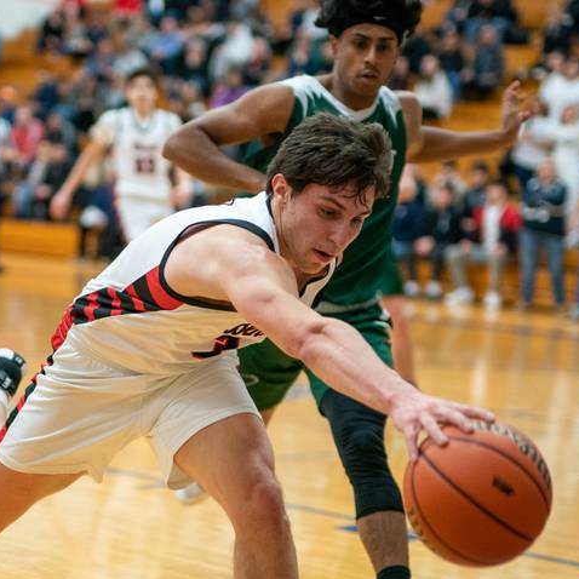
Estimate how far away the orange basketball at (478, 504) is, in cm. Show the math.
Endpoints: (402, 495), (553, 495)
Actual size ≈ 30.1 cm
Apparent size = 553 - 402 = 151 px
Focal length ≈ 1380 px
Depth = focal length · actual size / apparent size = 1380 · 30.1 / 151 = 275.1 cm
